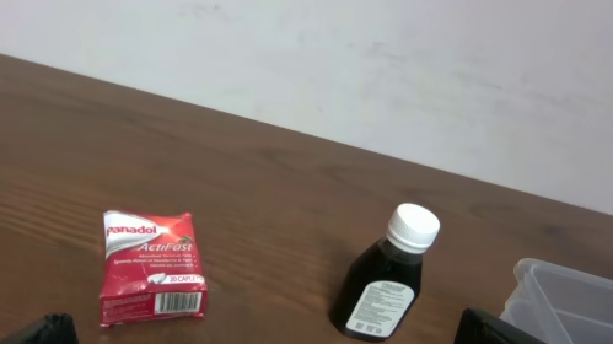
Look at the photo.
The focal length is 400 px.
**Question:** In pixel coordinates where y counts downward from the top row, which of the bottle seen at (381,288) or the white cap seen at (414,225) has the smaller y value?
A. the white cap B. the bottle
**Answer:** A.

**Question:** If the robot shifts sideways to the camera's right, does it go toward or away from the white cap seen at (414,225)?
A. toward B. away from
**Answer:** A.

